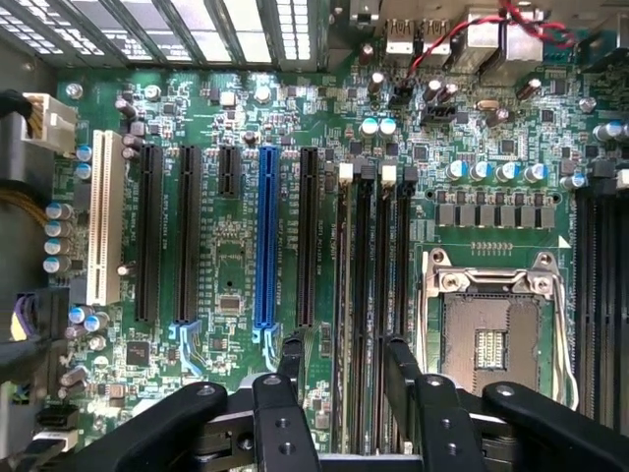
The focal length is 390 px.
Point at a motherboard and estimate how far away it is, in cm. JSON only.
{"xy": [252, 208], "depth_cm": 20.2}
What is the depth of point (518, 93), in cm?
20.0
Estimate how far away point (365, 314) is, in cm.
19.7
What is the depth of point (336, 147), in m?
0.202
